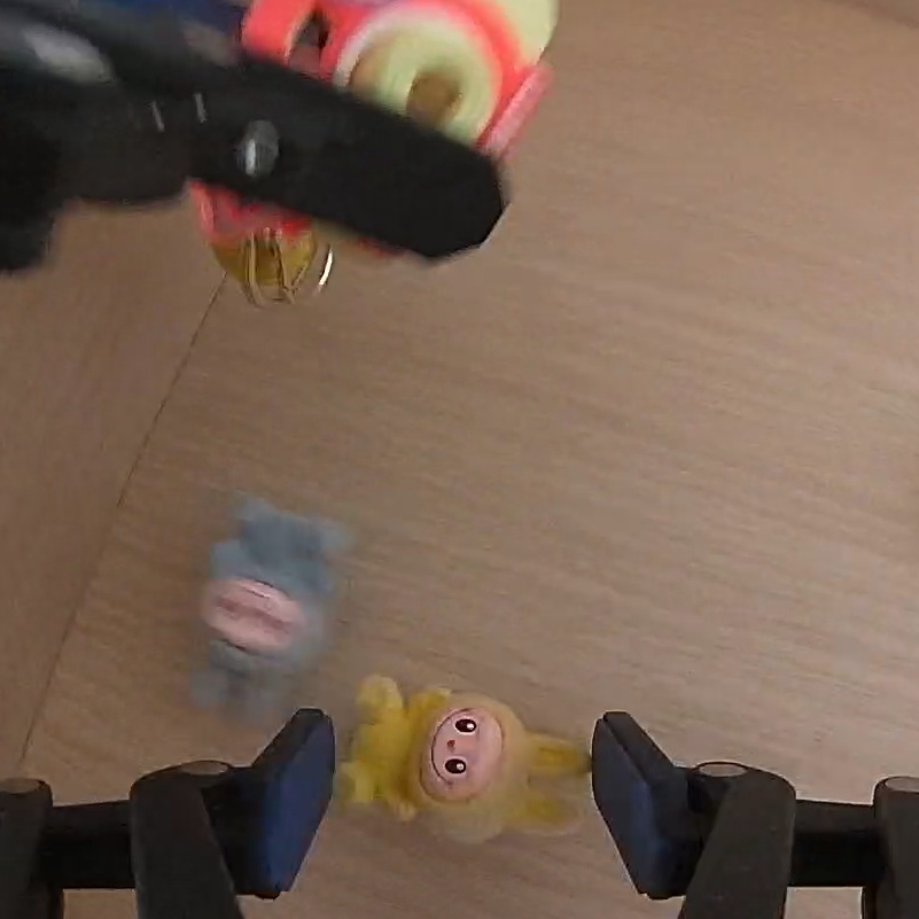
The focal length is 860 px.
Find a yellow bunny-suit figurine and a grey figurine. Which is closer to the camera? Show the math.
Yellow bunny-suit figurine: pixel (457, 760), depth ≈ 13.4 cm
Grey figurine: pixel (272, 589), depth ≈ 17.6 cm
Depths: 13.4 < 17.6
Closer: yellow bunny-suit figurine
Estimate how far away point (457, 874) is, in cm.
16.7
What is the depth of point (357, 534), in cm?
19.1
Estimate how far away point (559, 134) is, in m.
0.219
